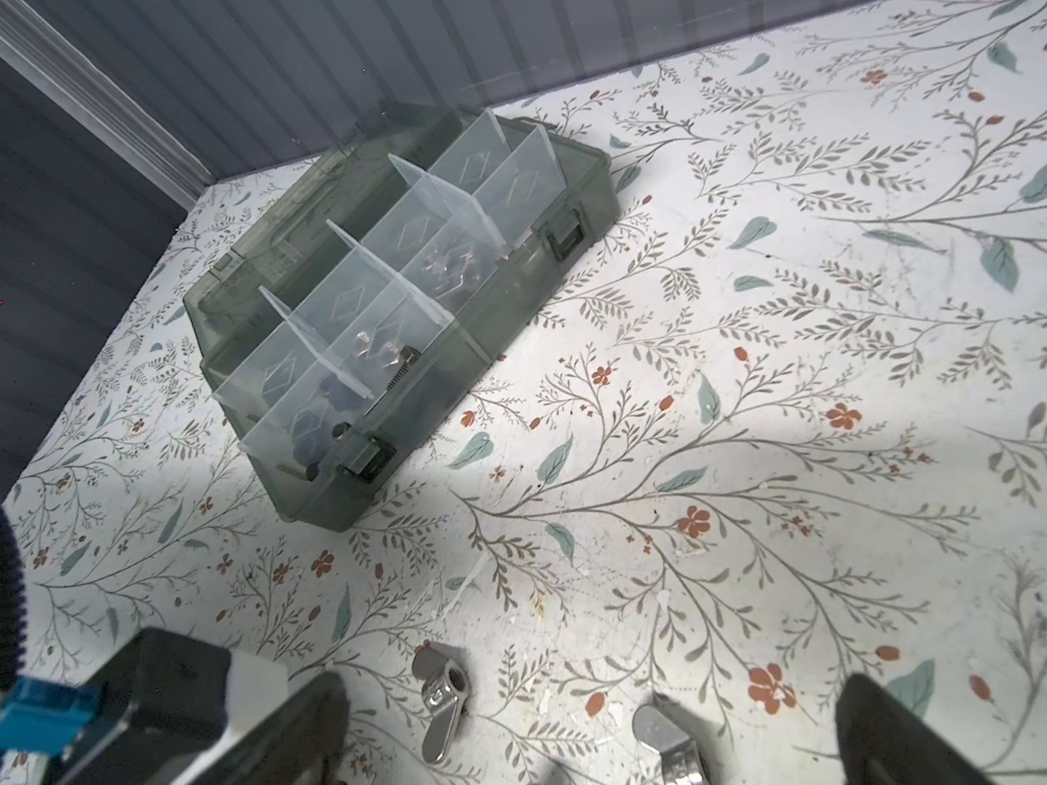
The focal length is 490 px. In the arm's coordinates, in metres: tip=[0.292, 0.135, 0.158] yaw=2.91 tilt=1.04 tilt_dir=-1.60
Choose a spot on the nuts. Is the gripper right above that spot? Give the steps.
Nuts: pixel (675, 757)
Spot straight below the gripper: (700, 717)
Offset right in the picture ≈ -0.009 m
Offset up in the picture ≈ -0.013 m
Picture right, in the arm's axes = (cos(yaw), sin(yaw)) = (cos(2.91), sin(2.91)) = (-0.973, 0.230)
Picture up, in the arm's axes = (-sin(yaw), cos(yaw)) = (-0.230, -0.973)
Move = offset right × picture right + offset up × picture up = -0.009 × (-0.973, 0.230) + (-0.013) × (-0.230, -0.973) = (0.012, 0.011) m
New position = tip + move = (0.292, 0.135) + (0.012, 0.011) = (0.304, 0.146) m
Length of the move = √(0.012² + 0.011²) = 0.016 m
Lined up (within 0.02 m)? 0.016 < 0.02, so yes
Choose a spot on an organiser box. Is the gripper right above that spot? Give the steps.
Organiser box: pixel (449, 387)
Spot straight below the gripper: (700, 717)
Offset right in the picture ≈ -0.139 m
Offset up in the picture ≈ 0.179 m
Picture right, in the arm's axes = (cos(yaw), sin(yaw)) = (cos(2.91), sin(2.91)) = (-0.973, 0.230)
Picture up, in the arm's axes = (-sin(yaw), cos(yaw)) = (-0.230, -0.973)
Move = offset right × picture right + offset up × picture up = -0.139 × (-0.973, 0.230) + 0.179 × (-0.230, -0.973) = (0.094, -0.206) m
New position = tip + move = (0.292, 0.135) + (0.094, -0.206) = (0.386, -0.071) m
Length of the move = √(0.094² + (-0.206)²) = 0.226 m
Lined up (within 0.02 m)? 0.226 ≥ 0.02, so no
